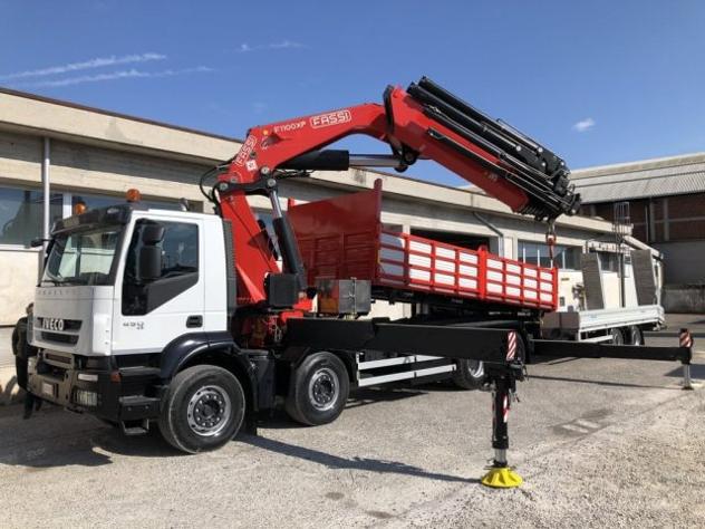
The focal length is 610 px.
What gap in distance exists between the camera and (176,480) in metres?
5.55

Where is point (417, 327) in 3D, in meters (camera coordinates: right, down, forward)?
(0.68, 0.65, 6.30)

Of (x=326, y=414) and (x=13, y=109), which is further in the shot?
(x=13, y=109)

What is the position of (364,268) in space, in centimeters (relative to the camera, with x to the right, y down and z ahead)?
(17, 6, 877)

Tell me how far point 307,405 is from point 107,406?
2515mm

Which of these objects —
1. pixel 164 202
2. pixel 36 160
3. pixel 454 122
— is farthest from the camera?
pixel 164 202

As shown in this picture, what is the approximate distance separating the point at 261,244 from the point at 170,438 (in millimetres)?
2675

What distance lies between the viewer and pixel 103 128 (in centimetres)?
1059

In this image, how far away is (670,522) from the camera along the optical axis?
4.51 m

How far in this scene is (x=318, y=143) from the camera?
27.6 ft

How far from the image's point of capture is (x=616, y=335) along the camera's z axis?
48.4 ft

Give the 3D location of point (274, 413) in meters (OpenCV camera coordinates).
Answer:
(-1.07, 2.06, 8.41)

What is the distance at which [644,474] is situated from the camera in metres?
5.62

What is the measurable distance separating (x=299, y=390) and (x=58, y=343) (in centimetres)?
274

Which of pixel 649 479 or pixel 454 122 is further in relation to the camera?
pixel 454 122

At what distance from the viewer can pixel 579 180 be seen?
56.7 m

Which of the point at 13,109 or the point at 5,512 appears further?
the point at 13,109

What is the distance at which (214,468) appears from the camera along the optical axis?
5926 millimetres

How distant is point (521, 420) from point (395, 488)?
324cm

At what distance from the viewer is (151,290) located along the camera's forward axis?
20.3 ft

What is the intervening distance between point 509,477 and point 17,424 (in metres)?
6.42

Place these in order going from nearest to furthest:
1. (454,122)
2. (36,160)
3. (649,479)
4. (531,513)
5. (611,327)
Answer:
(531,513) → (649,479) → (454,122) → (36,160) → (611,327)

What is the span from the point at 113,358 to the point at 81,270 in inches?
43.0
